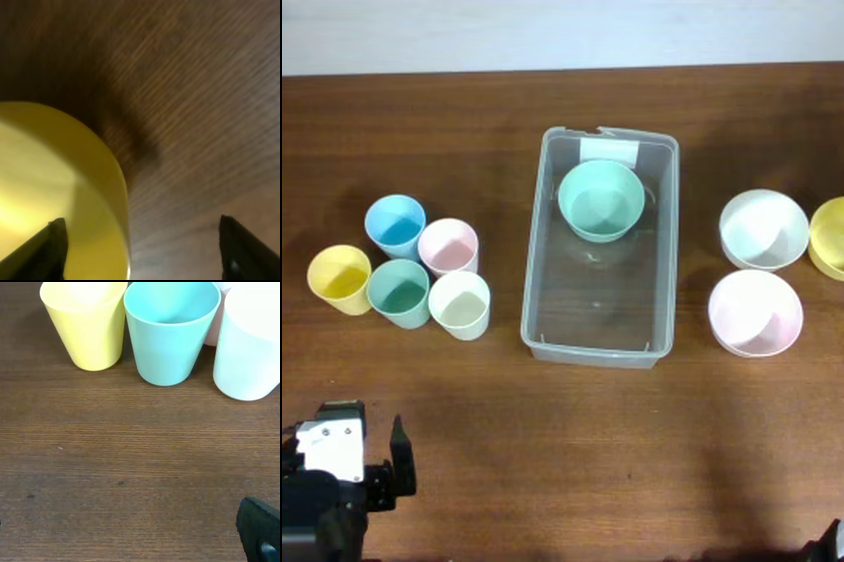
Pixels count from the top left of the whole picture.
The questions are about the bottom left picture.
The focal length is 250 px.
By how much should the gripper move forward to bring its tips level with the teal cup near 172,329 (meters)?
Something like 0.13 meters.
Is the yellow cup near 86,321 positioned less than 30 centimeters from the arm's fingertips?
yes
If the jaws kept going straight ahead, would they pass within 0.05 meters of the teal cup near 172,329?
no
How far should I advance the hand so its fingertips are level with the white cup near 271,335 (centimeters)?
Roughly 12 centimeters.
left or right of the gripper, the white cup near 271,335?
My answer: right.
